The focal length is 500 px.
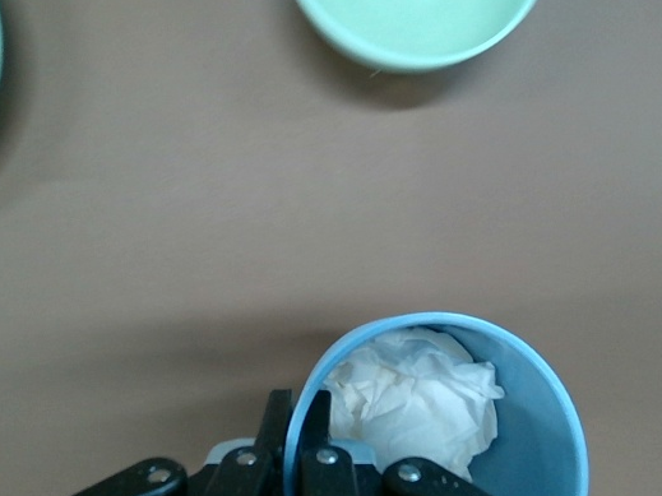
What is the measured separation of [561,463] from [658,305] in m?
0.225

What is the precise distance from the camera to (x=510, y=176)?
0.298 metres

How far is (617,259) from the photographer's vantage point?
1.006 ft

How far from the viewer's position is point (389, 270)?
0.291m

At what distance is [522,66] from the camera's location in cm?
29.8

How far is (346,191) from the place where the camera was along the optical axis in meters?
0.288

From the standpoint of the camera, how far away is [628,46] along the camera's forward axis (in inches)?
12.03

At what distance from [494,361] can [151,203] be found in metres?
0.201

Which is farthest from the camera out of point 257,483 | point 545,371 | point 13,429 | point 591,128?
point 591,128

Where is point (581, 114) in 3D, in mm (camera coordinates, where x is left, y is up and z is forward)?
(-155, 83, 303)

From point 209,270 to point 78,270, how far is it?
0.072m

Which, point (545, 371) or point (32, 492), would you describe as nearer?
point (545, 371)

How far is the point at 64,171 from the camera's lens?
0.887ft

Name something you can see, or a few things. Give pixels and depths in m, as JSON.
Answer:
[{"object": "cup", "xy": [529, 431], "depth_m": 0.152}]

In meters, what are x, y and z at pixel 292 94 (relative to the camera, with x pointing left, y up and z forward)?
(0.022, 0.089, 0.283)

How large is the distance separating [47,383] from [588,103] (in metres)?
0.357

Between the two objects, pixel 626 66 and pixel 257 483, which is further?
pixel 626 66

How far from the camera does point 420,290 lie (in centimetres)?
29.3
